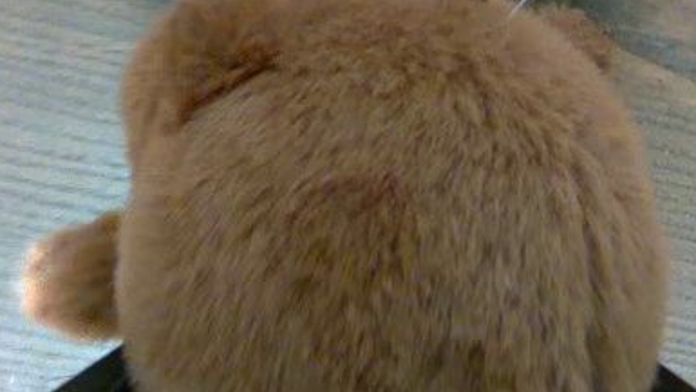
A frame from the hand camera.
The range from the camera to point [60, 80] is 5 in.
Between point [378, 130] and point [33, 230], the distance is 4 in.
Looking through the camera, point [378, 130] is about 3 in away.
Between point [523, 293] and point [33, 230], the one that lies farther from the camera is point [33, 230].
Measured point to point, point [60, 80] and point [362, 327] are 4 in apart.
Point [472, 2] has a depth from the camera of 3 in.
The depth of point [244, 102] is 3 in.
